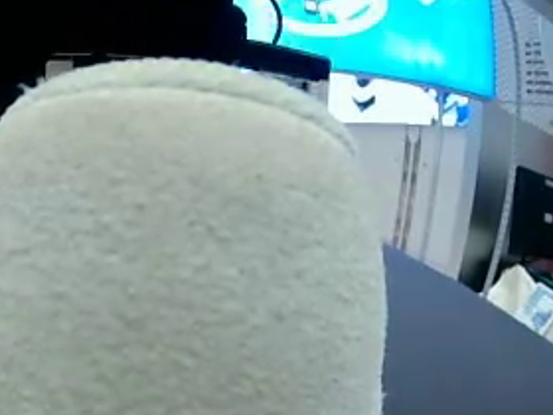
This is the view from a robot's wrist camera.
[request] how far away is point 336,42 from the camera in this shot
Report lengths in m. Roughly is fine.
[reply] 1.4 meters.
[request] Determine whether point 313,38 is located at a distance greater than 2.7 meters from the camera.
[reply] No.
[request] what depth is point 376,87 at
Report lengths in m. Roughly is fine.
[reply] 4.1 meters.
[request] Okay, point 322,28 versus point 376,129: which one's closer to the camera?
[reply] Point 322,28.
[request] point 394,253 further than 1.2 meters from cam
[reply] No.
